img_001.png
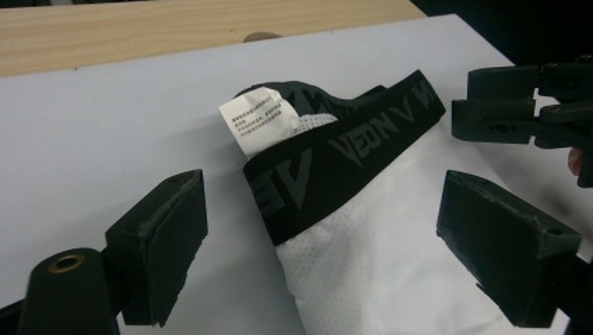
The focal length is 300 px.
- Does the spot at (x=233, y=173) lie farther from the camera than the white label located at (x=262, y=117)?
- Yes
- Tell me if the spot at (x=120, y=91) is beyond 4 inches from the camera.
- Yes
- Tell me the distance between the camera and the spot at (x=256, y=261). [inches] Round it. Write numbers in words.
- Six inches
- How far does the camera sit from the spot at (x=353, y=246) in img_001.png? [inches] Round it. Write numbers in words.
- Five inches
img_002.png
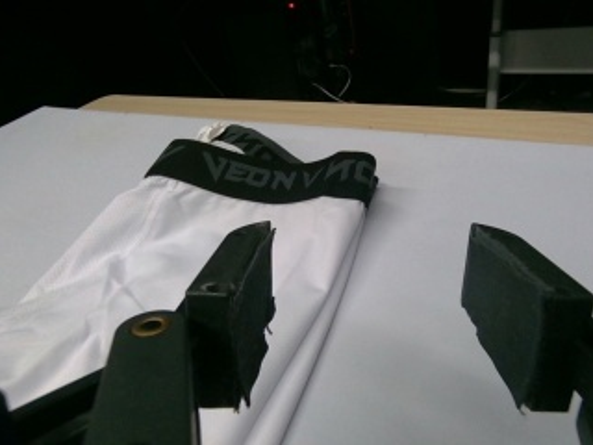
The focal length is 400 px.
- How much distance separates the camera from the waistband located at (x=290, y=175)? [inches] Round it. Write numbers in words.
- Eleven inches
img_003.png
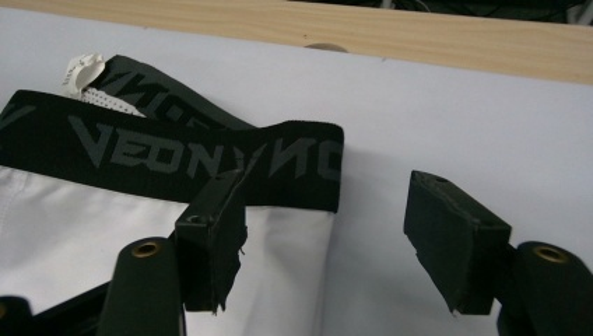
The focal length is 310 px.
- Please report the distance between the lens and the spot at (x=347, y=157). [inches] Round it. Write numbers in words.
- Six inches
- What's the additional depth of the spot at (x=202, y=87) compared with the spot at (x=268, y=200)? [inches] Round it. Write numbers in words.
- Three inches
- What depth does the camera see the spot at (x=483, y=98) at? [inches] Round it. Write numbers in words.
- Seven inches
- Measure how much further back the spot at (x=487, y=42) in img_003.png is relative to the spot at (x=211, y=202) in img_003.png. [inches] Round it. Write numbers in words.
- Six inches
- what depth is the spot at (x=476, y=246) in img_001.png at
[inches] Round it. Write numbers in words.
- Three inches
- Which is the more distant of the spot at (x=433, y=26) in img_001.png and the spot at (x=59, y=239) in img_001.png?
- The spot at (x=433, y=26) in img_001.png
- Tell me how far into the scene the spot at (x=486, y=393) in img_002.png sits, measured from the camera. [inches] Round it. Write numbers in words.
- Six inches
